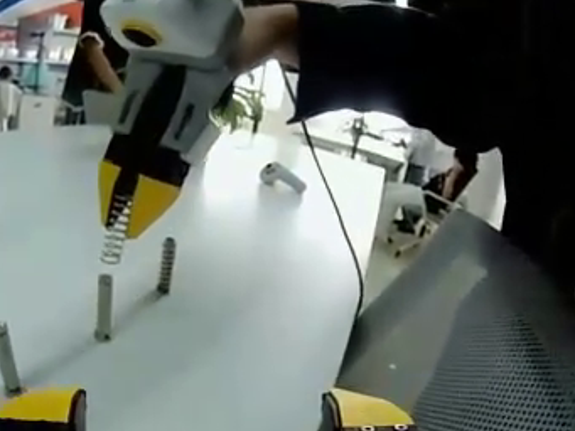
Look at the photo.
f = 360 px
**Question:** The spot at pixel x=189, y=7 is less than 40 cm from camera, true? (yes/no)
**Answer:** Yes.

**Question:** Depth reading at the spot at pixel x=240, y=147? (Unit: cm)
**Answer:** 142.8 cm.

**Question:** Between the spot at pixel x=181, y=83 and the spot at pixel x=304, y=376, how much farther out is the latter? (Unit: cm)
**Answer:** 5.4 cm.

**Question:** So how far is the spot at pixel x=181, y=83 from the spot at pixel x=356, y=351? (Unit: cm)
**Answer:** 29.8 cm.

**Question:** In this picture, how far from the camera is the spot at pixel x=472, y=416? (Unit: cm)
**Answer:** 17.4 cm.

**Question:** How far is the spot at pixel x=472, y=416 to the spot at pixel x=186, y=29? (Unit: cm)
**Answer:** 28.4 cm.

